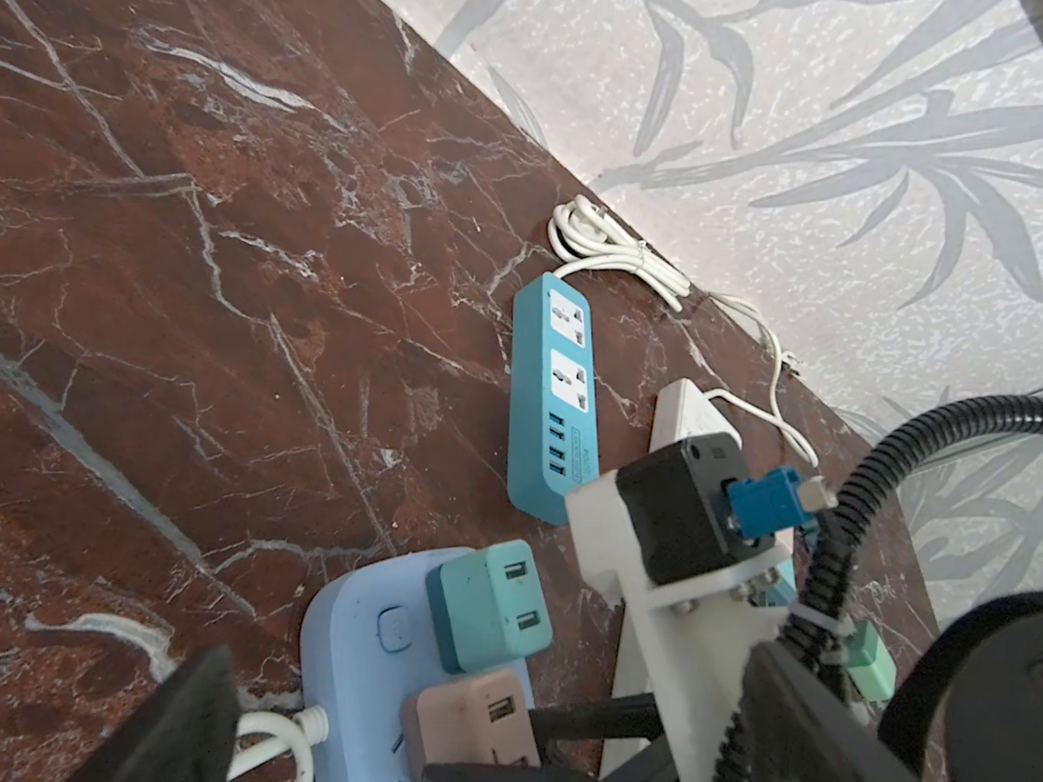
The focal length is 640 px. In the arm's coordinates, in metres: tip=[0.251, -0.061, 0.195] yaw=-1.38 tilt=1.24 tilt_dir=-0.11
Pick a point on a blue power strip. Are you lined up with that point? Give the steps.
Blue power strip: pixel (553, 460)
Spot straight below the gripper: (97, 779)
Offset right in the image: about 0.189 m
Offset up in the image: about 0.153 m
Image right, in the arm's axes = (cos(yaw), sin(yaw)) = (cos(-1.38), sin(-1.38)) = (0.190, -0.982)
Image up, in the arm's axes = (-sin(yaw), cos(yaw)) = (0.982, 0.190)
Move = offset right * image right + offset up * image up = 0.189 * (0.190, -0.982) + 0.153 * (0.982, 0.190) = (0.186, -0.157) m
New position = tip + move = (0.251, -0.061) + (0.186, -0.157) = (0.437, -0.218) m
Length of the move = sqrt(0.186^2 + (-0.157)^2) = 0.243 m
Lined up (within 0.02 m)? 0.243 >= 0.02, so no
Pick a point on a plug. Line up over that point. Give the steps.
Plug: pixel (465, 718)
Spot straight below the gripper: (97, 779)
Offset right in the image: about 0.095 m
Offset up in the image: about 0.016 m
Image right, in the arm's axes = (cos(yaw), sin(yaw)) = (cos(-1.38), sin(-1.38)) = (0.190, -0.982)
Image up, in the arm's axes = (-sin(yaw), cos(yaw)) = (0.982, 0.190)
Move = offset right * image right + offset up * image up = 0.095 * (0.190, -0.982) + 0.016 * (0.982, 0.190) = (0.034, -0.090) m
New position = tip + move = (0.251, -0.061) + (0.034, -0.090) = (0.285, -0.151) m
Length of the move = sqrt(0.034^2 + (-0.090)^2) = 0.096 m
Lined up before moving (within 0.02 m)? 0.096 >= 0.02, so no
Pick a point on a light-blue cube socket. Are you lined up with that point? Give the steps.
Light-blue cube socket: pixel (490, 611)
Spot straight below the gripper: (97, 779)
Offset right in the image: about 0.107 m
Offset up in the image: about 0.052 m
Image right, in the arm's axes = (cos(yaw), sin(yaw)) = (cos(-1.38), sin(-1.38)) = (0.190, -0.982)
Image up, in the arm's axes = (-sin(yaw), cos(yaw)) = (0.982, 0.190)
Move = offset right * image right + offset up * image up = 0.107 * (0.190, -0.982) + 0.052 * (0.982, 0.190) = (0.071, -0.095) m
New position = tip + move = (0.251, -0.061) + (0.071, -0.095) = (0.322, -0.156) m
Length of the move = sqrt(0.071^2 + (-0.095)^2) = 0.119 m
Lined up (within 0.02 m)? 0.119 >= 0.02, so no
